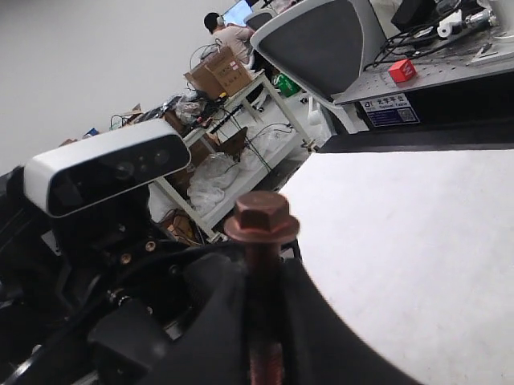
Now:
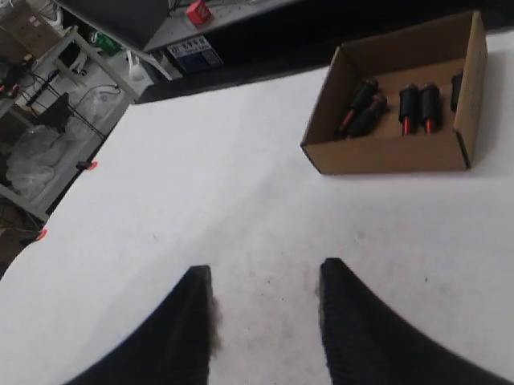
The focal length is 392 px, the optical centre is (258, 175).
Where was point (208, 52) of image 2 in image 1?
[405, 109]
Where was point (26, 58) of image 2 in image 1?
[221, 95]
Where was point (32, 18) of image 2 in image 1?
[232, 63]
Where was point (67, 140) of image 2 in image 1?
[240, 168]
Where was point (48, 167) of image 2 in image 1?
[220, 189]
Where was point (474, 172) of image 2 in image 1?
out of view
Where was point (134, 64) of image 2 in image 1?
[314, 109]
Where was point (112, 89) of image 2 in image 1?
[285, 127]
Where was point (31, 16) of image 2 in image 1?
[232, 61]
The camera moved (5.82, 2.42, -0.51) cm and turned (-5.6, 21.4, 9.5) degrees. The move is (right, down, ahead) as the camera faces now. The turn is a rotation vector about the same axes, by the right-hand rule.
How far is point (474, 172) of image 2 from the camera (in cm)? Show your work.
In image 1: out of view, so can't triangulate
Estimated depth ≈ 32.8 cm
